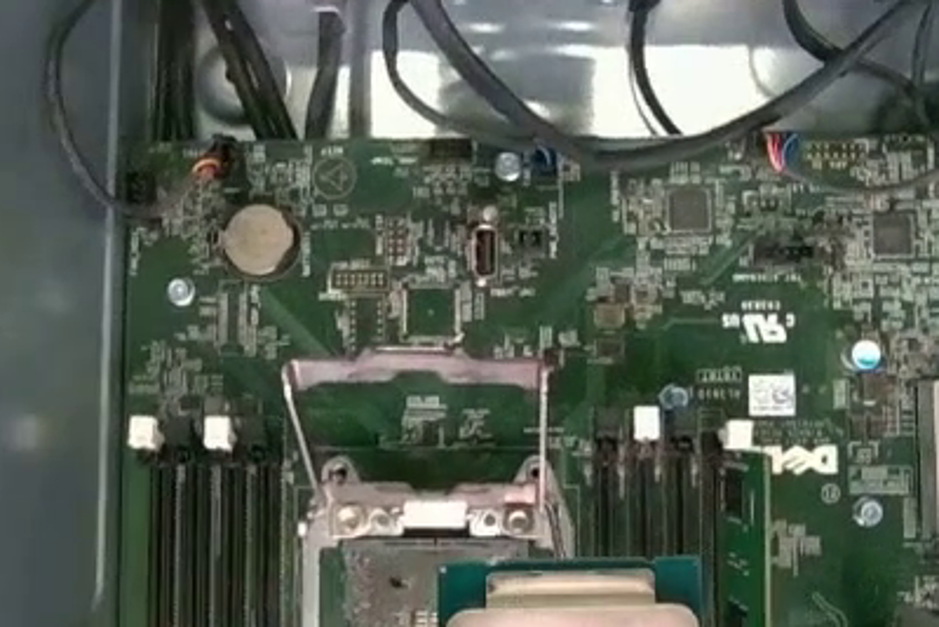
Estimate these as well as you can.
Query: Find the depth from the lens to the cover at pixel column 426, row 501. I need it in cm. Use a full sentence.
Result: The cover at pixel column 426, row 501 sits 25.3 centimetres from the camera.
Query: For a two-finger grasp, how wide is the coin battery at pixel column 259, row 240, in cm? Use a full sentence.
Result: To grasp the coin battery at pixel column 259, row 240, the gripper must open about 2.3 centimetres.
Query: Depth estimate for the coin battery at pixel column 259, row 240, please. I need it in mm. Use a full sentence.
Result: Along the camera's viewing axis, the coin battery at pixel column 259, row 240 is 263 millimetres out.
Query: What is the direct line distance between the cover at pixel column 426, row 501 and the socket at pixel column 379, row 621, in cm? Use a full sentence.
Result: The Euclidean distance from the cover at pixel column 426, row 501 to the socket at pixel column 379, row 621 measures 3.6 centimetres.
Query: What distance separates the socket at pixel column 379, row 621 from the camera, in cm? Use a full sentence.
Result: The distance between the lens and the socket at pixel column 379, row 621 is 25.6 centimetres.
